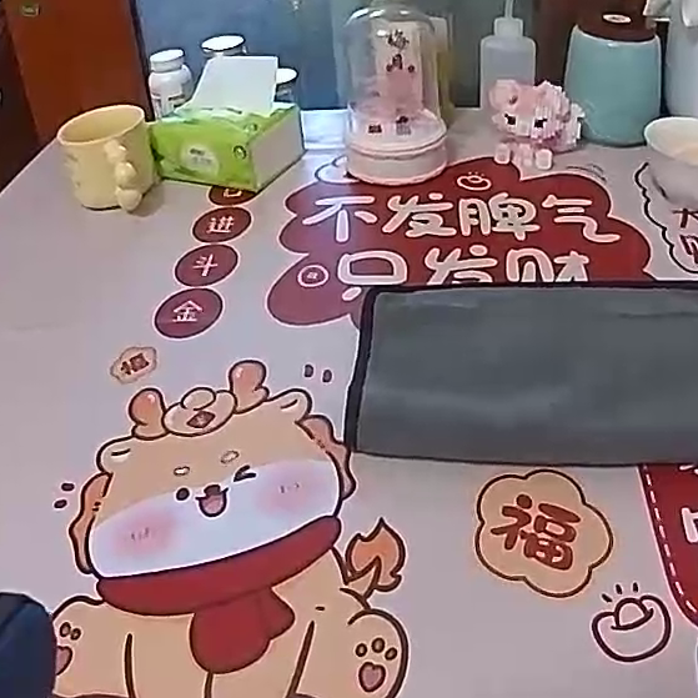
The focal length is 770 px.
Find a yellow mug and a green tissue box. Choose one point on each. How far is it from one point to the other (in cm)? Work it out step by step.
Yellow mug: pixel (106, 144), depth: about 69.1 cm
Green tissue box: pixel (210, 149), depth: about 73.7 cm
Offset in the image plane: about 9.5 cm
Depth offset = 73.7 - 69.1 = 4.6 cm
Straight-line distance = sqrt(offset in the image plane^2 + depth offset^2) = sqrt(9.5^2 + 4.6^2) = 10.6 cm
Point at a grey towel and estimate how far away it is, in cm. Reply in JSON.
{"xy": [571, 375], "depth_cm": 50.9}
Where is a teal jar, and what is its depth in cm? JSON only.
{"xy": [612, 54], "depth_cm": 72.7}
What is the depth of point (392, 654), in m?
0.386
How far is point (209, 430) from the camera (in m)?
0.514
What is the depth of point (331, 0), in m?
0.857
